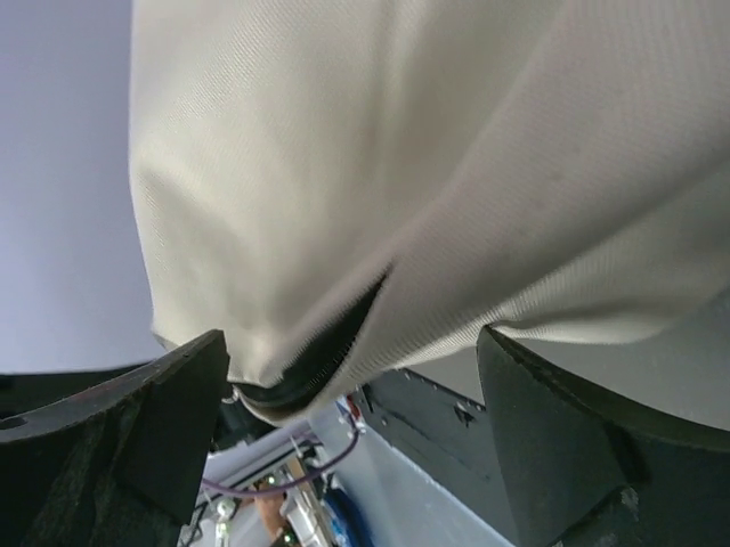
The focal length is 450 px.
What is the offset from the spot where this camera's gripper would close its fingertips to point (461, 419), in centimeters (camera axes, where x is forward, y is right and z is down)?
(16.9, 7.2, 8.2)

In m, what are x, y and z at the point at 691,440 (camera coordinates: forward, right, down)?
(0.063, 0.046, 0.023)

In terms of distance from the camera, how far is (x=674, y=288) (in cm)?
13.9

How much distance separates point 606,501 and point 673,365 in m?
0.112

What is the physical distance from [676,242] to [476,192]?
0.226 ft

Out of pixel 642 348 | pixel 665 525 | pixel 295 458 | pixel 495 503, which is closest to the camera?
pixel 665 525

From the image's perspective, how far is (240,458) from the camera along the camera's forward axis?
0.812m

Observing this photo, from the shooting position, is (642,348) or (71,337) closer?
(642,348)

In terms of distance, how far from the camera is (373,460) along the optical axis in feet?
1.898

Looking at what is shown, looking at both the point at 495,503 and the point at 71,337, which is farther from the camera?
the point at 71,337

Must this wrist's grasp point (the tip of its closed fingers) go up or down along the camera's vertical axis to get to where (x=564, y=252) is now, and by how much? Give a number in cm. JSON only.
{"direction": "up", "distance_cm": 2.7}

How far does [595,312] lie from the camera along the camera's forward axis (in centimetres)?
14.7

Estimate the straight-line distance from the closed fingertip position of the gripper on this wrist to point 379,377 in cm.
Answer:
29.5

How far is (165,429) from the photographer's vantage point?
0.099 m

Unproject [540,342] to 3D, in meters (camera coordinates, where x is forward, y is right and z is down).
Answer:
(0.216, 0.085, 0.032)

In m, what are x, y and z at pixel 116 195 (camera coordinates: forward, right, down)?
(0.684, -0.383, -0.127)

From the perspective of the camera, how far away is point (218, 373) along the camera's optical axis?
13.6 centimetres

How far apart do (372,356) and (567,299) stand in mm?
64

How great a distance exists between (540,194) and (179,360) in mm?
96

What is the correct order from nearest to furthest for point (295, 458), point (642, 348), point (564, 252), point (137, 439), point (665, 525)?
point (665, 525), point (137, 439), point (564, 252), point (642, 348), point (295, 458)

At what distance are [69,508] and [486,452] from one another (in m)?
0.284

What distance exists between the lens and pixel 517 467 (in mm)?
113

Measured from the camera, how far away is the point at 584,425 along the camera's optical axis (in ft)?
0.263

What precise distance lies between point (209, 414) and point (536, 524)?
9.0 cm

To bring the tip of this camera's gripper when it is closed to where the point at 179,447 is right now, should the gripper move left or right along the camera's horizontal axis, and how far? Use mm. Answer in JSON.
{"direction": "left", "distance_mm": 41}

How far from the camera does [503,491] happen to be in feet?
0.997

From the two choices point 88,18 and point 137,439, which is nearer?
point 137,439
